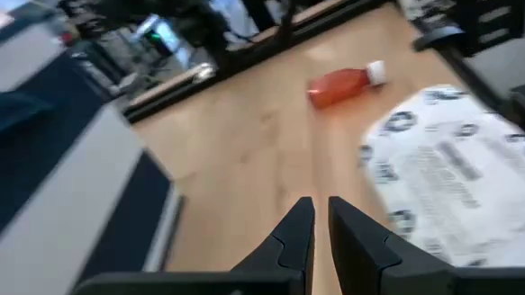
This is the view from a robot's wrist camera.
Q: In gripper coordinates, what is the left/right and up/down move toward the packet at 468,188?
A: Right by 109 millimetres / down by 32 millimetres
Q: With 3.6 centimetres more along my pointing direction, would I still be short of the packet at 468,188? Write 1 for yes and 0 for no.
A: 1
